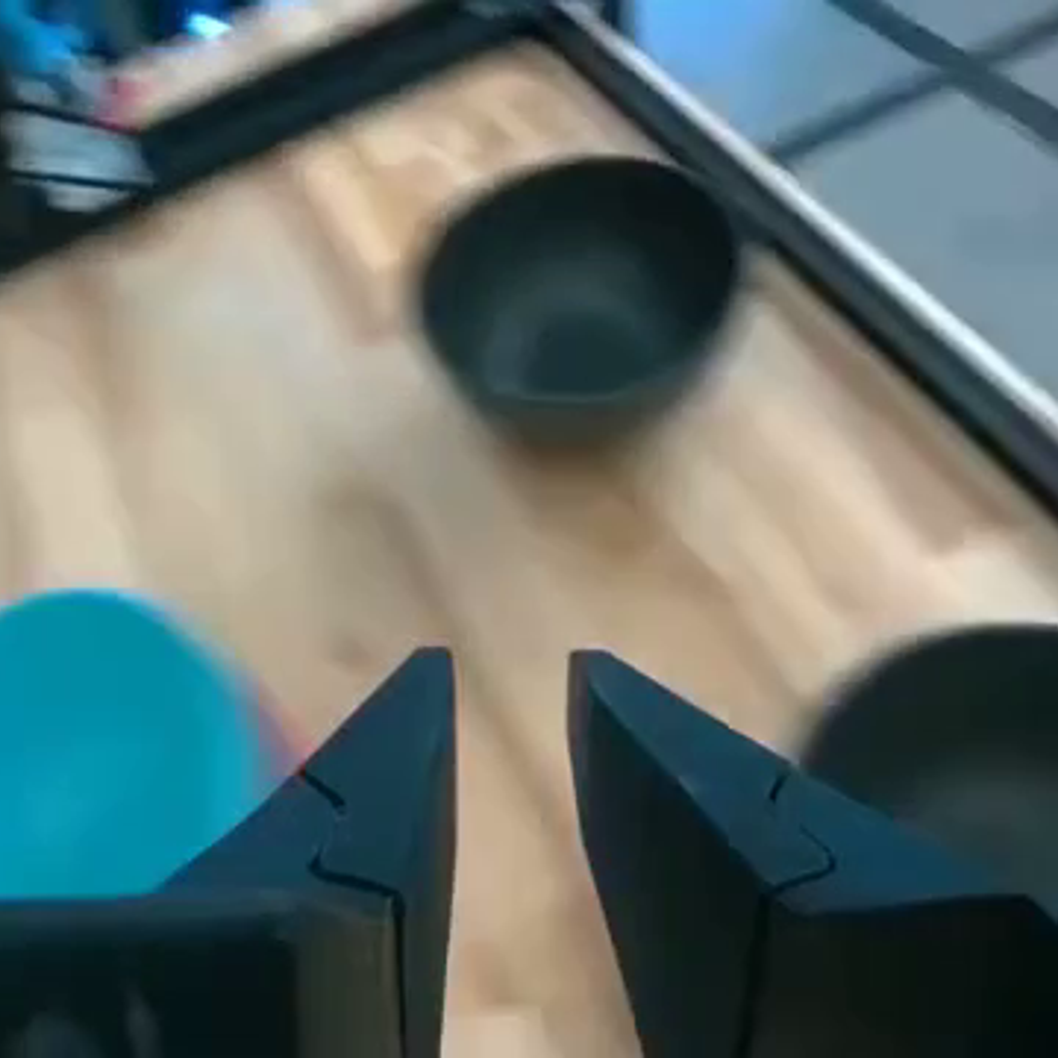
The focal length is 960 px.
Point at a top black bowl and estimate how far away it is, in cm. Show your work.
Pixel: (580, 277)
Edge pixels: (455, 381), (719, 205)
Apparent size = √((719 − 455)² + (381 − 205)²) = 317 px
Real size ≈ 13.9 cm
Depth = focal length × real size / apparent size = 960 × 13.9 / 317 = 42.1 cm
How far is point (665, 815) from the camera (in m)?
0.077
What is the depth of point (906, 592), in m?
0.380
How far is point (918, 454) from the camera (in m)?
0.413
